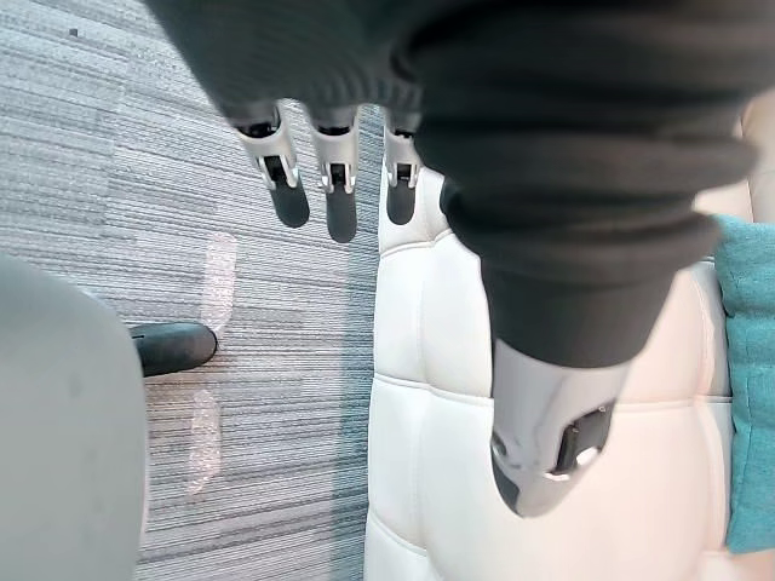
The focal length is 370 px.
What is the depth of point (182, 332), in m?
0.505
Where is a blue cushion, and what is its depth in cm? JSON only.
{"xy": [753, 364], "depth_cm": 41.5}
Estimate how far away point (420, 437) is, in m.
0.438
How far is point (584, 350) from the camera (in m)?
0.066
